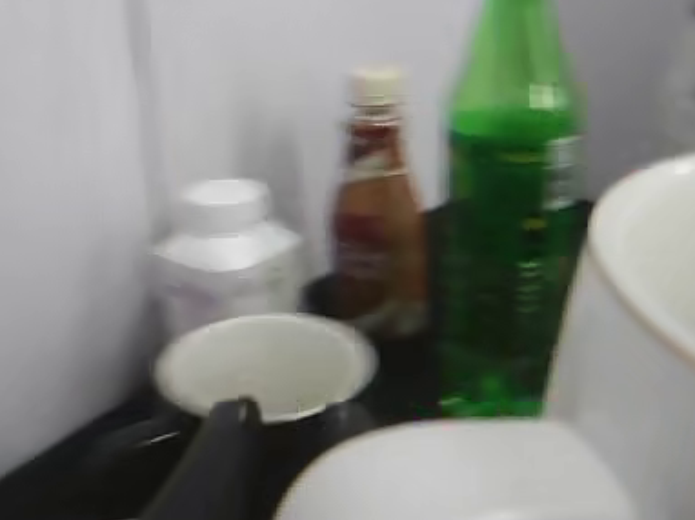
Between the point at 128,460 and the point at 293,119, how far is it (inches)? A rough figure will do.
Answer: 12
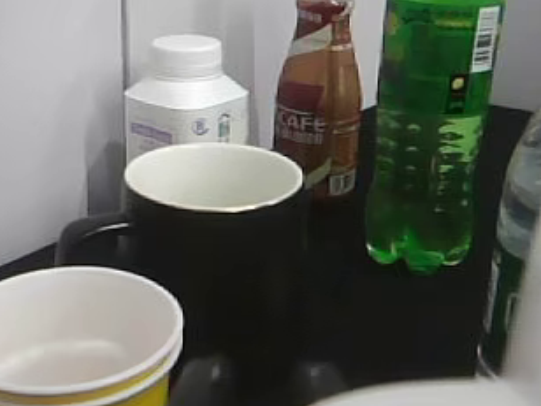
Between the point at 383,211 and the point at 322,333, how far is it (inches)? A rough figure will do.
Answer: 4
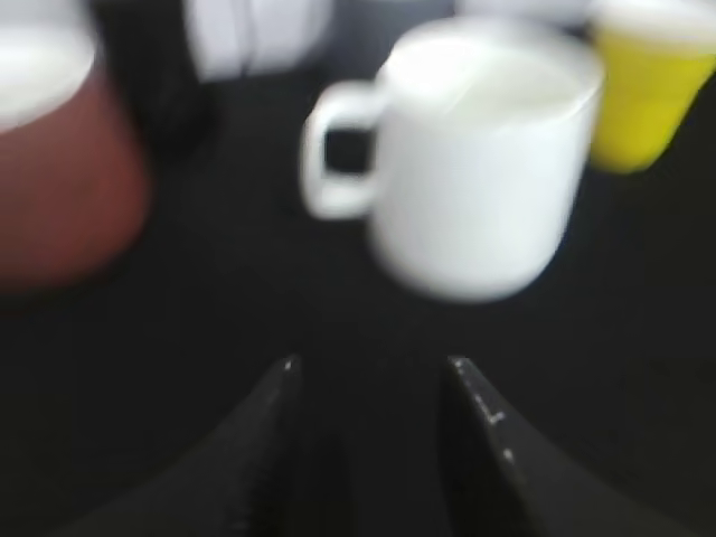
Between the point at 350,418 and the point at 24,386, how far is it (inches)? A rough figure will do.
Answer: 5
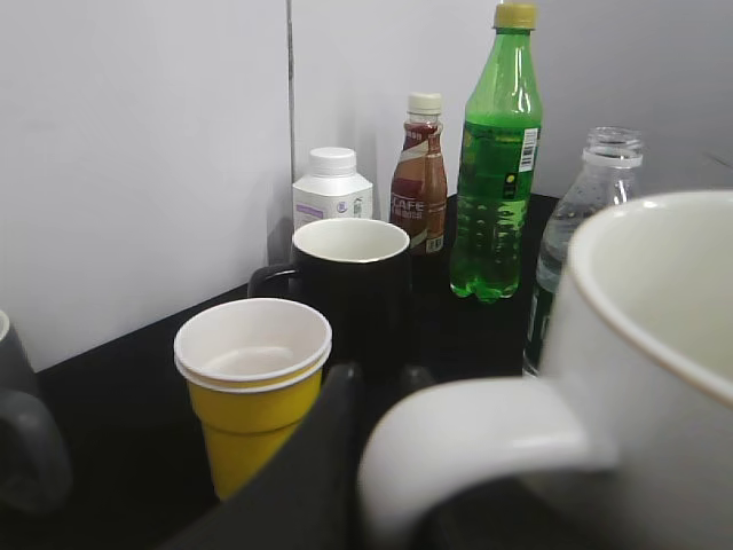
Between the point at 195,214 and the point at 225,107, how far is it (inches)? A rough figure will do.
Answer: 3
